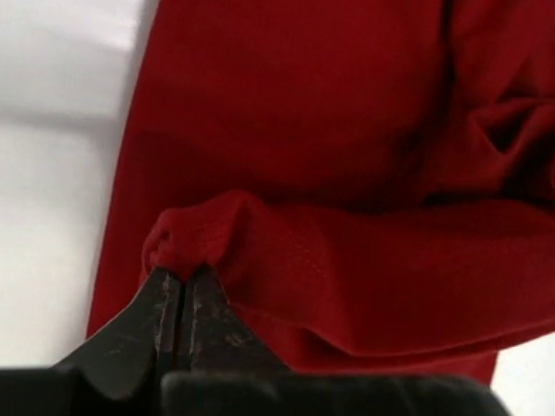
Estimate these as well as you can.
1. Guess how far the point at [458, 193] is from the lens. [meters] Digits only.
0.204
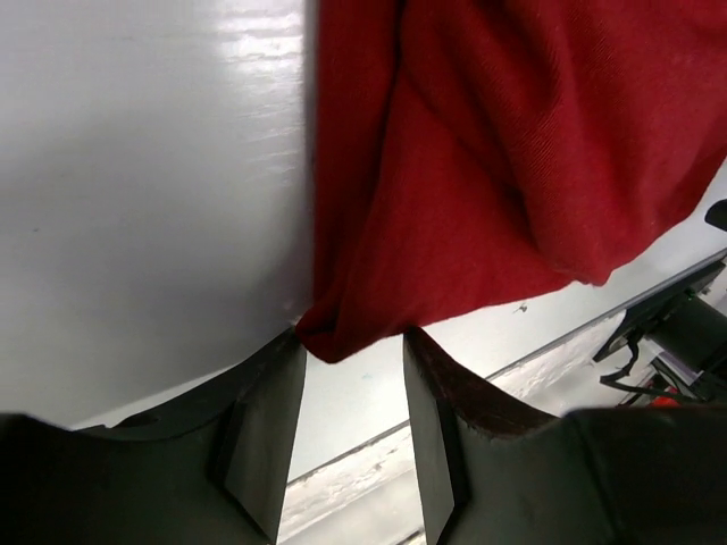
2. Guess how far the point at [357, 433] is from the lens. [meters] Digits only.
0.243
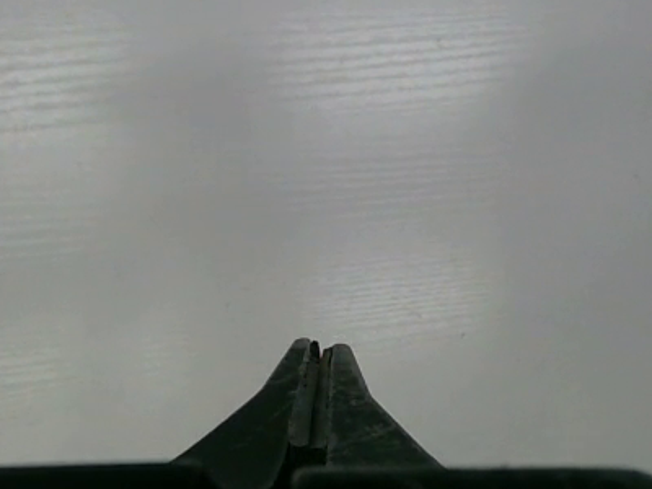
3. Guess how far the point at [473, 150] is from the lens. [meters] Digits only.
0.320
